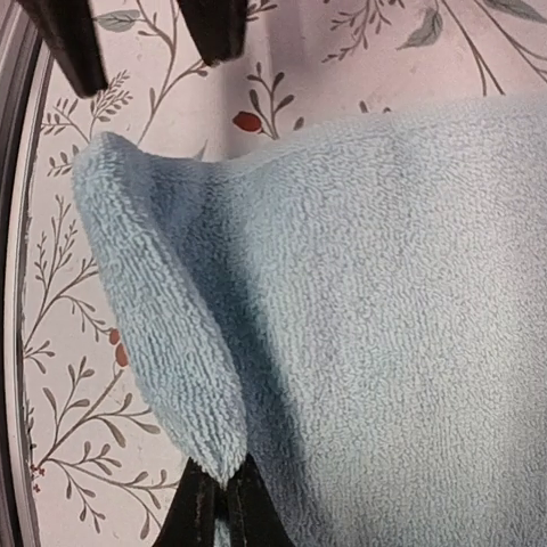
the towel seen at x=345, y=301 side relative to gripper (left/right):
Right.
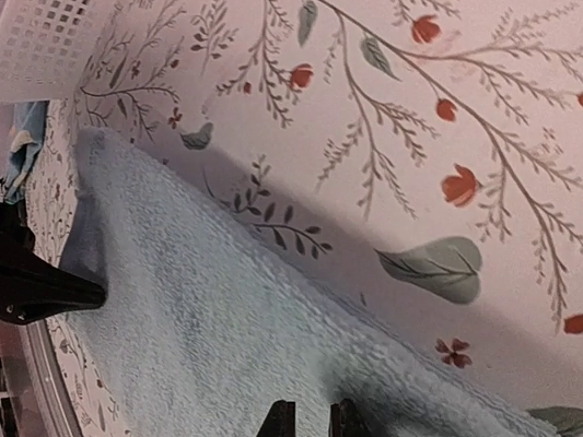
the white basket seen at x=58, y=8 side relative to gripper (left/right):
Left.
